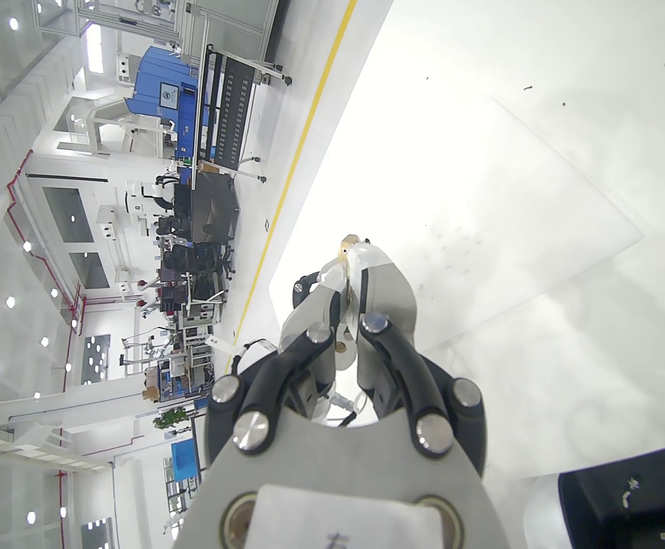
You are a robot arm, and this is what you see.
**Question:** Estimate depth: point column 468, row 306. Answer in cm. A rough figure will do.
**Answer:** 30 cm

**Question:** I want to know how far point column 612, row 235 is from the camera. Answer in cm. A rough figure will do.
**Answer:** 20 cm

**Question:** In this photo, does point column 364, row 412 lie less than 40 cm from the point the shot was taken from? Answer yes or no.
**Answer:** no

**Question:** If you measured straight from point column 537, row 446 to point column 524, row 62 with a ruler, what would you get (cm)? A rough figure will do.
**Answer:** 39 cm

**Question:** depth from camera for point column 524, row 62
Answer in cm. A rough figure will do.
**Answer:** 23 cm

